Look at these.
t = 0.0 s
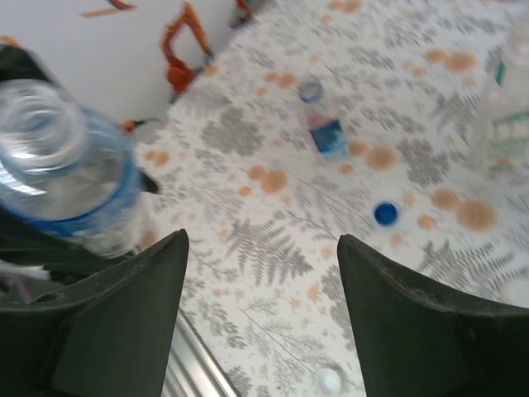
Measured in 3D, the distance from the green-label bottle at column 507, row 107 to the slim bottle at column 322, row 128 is 0.19 m.
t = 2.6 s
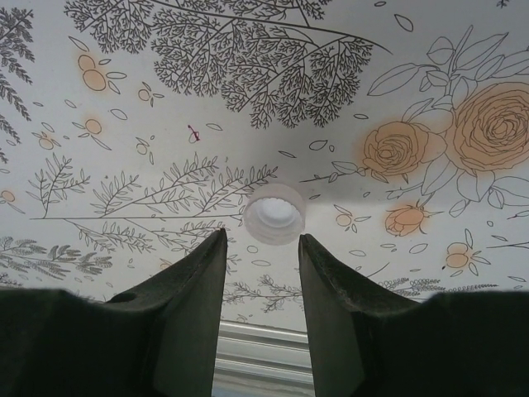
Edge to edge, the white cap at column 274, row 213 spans 0.03 m.
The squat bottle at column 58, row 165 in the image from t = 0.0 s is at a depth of 0.14 m.
